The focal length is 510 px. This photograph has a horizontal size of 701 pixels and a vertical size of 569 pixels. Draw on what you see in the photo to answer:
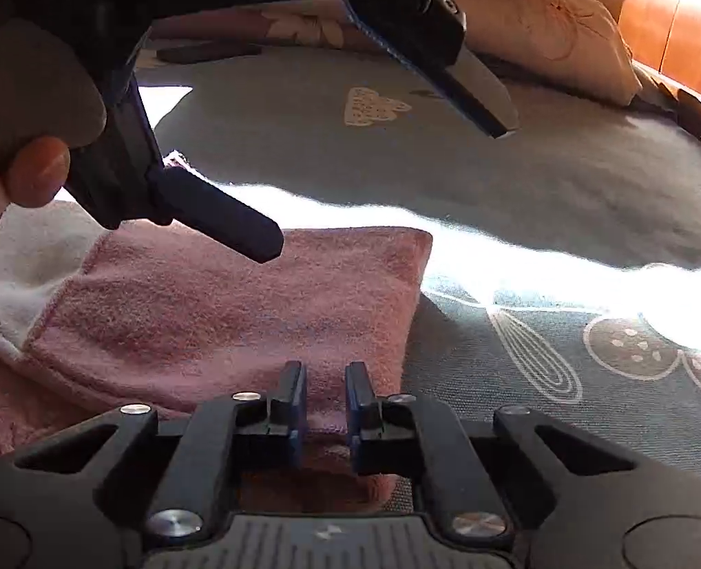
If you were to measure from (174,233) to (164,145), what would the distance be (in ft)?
0.551

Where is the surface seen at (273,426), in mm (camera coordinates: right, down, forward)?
(-15, 28, 97)

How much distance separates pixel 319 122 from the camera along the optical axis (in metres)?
0.461

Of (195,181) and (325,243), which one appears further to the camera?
(325,243)

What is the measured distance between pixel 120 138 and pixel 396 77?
1.875 feet

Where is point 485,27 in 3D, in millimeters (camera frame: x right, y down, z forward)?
(212, -391, 701)

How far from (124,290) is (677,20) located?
1.028 m

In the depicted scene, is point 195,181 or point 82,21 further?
point 195,181

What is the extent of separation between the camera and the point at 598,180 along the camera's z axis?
0.435m

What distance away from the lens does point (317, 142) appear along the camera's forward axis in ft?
1.384

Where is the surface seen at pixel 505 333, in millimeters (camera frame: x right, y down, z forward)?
(78, 25, 250)

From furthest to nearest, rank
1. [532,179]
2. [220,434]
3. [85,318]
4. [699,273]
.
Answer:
[532,179] > [699,273] > [85,318] > [220,434]

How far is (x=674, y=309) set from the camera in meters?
0.280

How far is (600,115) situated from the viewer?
638mm

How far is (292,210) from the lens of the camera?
0.323 meters

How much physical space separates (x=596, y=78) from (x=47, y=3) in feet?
2.631

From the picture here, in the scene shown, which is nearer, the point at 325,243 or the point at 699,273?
the point at 325,243

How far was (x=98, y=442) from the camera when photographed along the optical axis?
0.078 m

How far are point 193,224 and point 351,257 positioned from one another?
3.48 inches

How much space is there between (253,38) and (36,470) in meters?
0.839

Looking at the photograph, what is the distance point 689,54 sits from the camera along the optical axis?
2.292 ft

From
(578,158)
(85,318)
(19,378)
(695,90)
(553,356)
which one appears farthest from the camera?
(695,90)

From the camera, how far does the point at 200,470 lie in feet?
0.230
